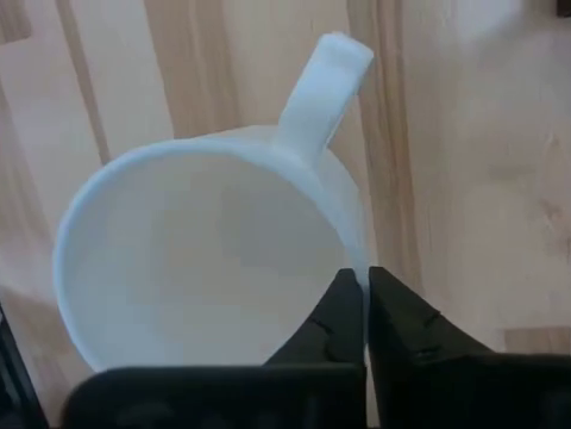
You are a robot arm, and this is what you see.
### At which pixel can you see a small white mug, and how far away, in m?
[199, 274], 0.137 m

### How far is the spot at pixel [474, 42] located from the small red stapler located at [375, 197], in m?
This image doesn't seem to have a small red stapler in it.

